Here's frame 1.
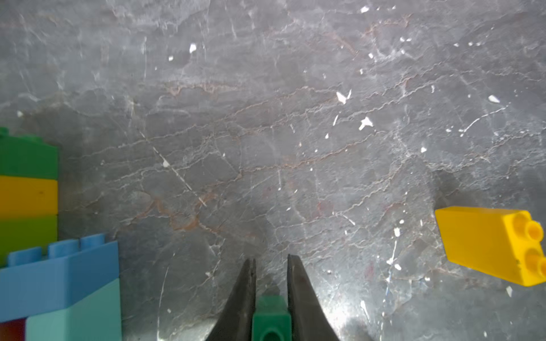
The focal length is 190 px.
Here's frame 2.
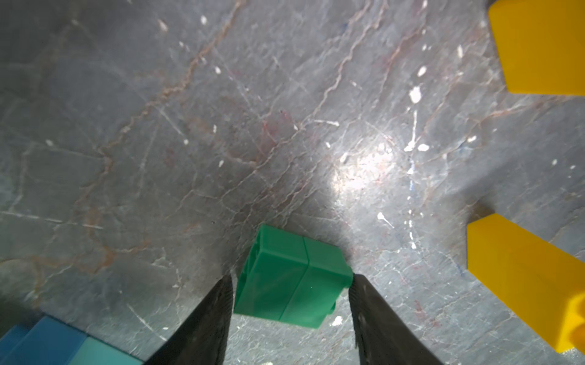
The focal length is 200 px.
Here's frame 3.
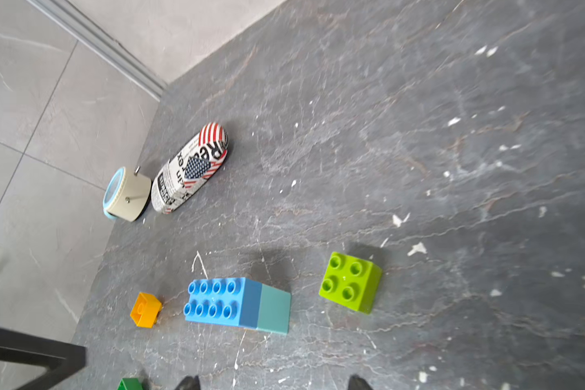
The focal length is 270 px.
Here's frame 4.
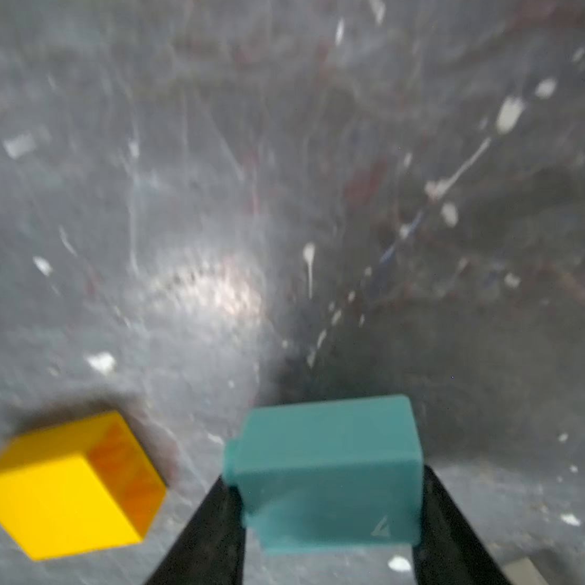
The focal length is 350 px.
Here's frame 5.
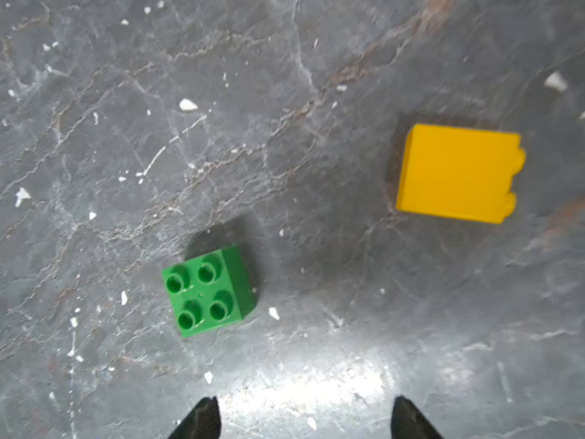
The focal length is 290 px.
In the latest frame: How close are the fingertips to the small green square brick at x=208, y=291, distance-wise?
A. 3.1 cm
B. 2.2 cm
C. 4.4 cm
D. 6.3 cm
D
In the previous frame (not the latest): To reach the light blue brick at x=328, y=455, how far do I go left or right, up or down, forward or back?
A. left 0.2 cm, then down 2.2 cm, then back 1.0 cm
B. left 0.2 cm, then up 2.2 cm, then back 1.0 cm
B
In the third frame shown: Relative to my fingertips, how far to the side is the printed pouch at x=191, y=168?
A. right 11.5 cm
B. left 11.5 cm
B
